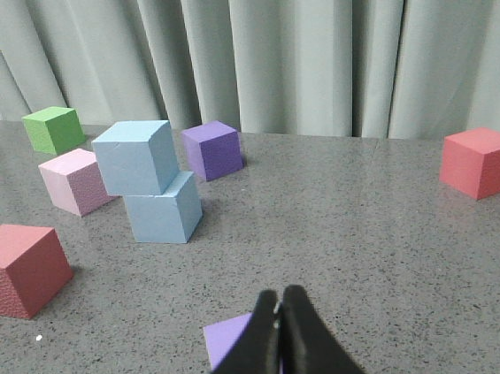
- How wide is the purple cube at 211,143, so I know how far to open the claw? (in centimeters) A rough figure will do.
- 8cm
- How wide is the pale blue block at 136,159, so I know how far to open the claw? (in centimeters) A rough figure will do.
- 8cm
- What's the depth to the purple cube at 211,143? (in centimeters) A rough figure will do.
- 59cm
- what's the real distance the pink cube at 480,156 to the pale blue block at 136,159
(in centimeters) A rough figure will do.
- 37cm
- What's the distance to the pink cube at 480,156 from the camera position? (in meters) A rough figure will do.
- 0.49m
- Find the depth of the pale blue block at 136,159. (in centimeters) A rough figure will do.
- 44cm
